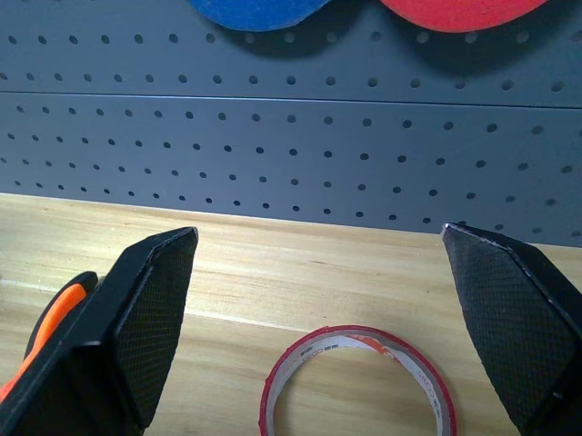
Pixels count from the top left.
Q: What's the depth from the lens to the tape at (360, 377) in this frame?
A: 18.7 centimeters.
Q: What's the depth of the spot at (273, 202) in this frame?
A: 30.2 centimeters.
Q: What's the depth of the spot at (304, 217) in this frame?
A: 30.5 centimeters.
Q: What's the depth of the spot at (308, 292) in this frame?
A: 23.5 centimeters.
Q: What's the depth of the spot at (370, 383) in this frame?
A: 18.3 centimeters.
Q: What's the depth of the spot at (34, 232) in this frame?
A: 29.7 centimeters.
